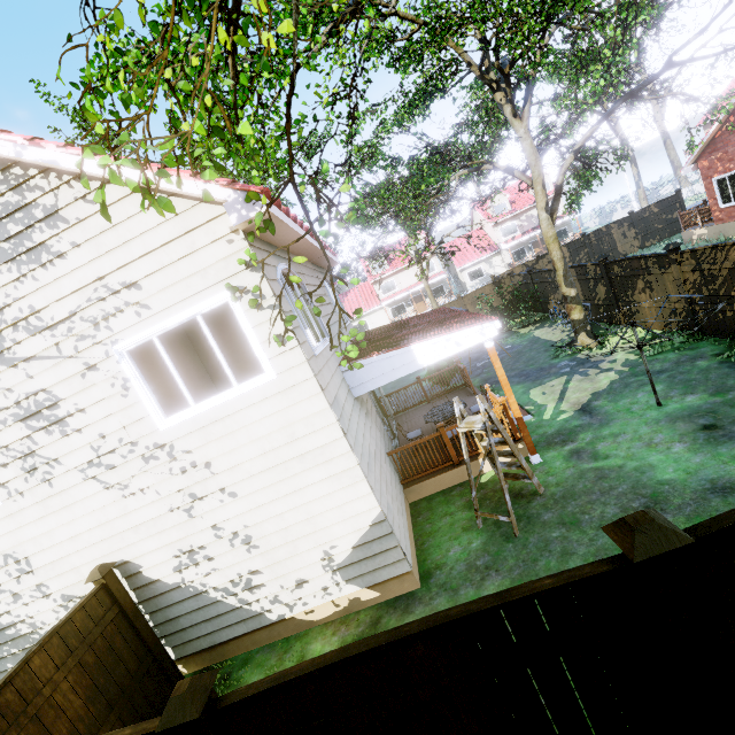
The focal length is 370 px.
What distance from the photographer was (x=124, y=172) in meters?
4.60

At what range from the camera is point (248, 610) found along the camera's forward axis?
614 centimetres

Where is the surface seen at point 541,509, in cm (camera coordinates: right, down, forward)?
(303, 247, 641)

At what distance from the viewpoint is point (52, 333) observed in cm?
532

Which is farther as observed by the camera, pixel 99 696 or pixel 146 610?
pixel 146 610

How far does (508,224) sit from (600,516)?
1673 inches

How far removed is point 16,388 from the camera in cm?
550

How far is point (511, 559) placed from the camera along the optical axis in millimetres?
5699

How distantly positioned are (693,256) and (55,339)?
42.8 ft

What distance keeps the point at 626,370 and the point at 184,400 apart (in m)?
10.7

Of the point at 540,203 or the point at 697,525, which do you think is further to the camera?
the point at 540,203

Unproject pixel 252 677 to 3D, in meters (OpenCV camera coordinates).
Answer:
(-1.82, 4.88, 5.79)

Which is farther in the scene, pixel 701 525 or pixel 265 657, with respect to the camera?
pixel 265 657

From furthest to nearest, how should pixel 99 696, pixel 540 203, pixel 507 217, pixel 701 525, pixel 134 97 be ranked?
pixel 507 217 → pixel 540 203 → pixel 134 97 → pixel 99 696 → pixel 701 525

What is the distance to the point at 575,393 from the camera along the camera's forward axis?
9.73 metres

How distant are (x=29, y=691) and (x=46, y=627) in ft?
8.27

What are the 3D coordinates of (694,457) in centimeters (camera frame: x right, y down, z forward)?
(532, 147, 599)

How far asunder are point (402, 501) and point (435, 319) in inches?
187

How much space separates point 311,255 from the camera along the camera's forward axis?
9.05m

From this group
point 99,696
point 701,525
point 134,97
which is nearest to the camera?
point 701,525

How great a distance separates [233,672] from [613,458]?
7.56 meters

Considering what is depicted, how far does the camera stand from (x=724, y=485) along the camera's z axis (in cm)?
529

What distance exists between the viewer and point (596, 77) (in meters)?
13.0
